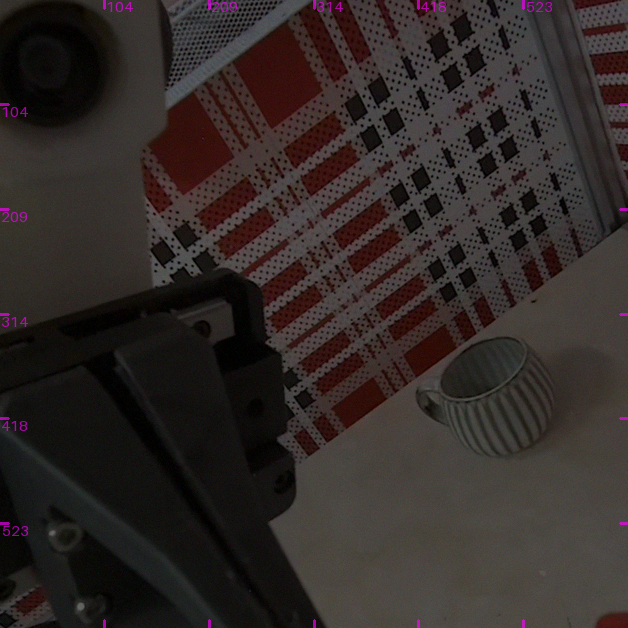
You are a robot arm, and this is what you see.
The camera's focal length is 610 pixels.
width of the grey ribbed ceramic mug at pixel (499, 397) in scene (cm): 9.9
